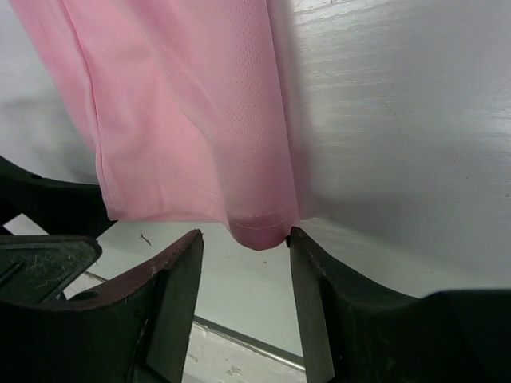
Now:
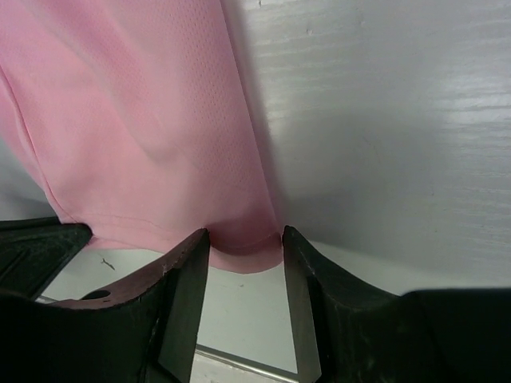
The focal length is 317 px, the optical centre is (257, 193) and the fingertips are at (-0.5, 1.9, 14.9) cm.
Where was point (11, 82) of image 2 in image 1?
[88, 60]
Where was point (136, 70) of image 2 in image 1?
[189, 47]
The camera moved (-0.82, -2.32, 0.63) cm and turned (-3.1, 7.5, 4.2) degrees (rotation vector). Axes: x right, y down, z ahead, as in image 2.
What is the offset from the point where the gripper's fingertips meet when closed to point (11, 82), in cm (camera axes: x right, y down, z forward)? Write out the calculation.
Same point in image 1: (88, 60)
Lens distortion: small
Without the rotation = (88, 60) rotated by (3.1, -7.5, -4.2) degrees = (14, 42)
Disparity in y = 42 - 82 = -40 px
Pixels from centre = 42 - 193 = -151 px
Depth = (focal length * move down - pixels from centre * move ahead) / disparity = (317 * (-2.32) - (-151) * 0.63) / (-40) = (-735.44 - (-95.13)) / (-40) = -640.31 / (-40) = 16.0 cm
Right of the camera ~ -12.6 cm
Down from the camera ~ -5.7 cm
From the fingertips = (right, down, depth) - fingertips = (-12.6, -5.7, 16.0) - (-0.5, 1.9, 14.9) = (-12.1, -7.6, 1.1) cm
Between the fingers? no
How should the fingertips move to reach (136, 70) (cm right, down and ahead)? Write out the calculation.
Same point in image 1: (189, 47)
Lens distortion: small
Without the rotation = (189, 47) rotated by (3.1, -7.5, -4.2) degrees = (129, 26)
Disparity in y = 26 - 70 = -44 px
Pixels from centre = 26 - 193 = -167 px
Depth = (focal length * move down - pixels from centre * move ahead) / disparity = (317 * (-2.32) - (-167) * 0.63) / (-44) = (-735.44 - (-105.21)) / (-44) = -630.23 / (-44) = 14.3 cm
Right of the camera = (x - centre x) * depth / focal length = (136 - 257) * 14.3 / 317 = -5.5 cm
Down from the camera = (y - centre y) * depth / focal length = (70 - 193) * 14.3 / 317 = -5.5 cm
From the fingertips = (right, down, depth) - fingertips = (-5.5, -5.5, 14.3) - (-0.5, 1.9, 14.9) = (-5.0, -7.4, -0.6) cm
Between the fingers? no
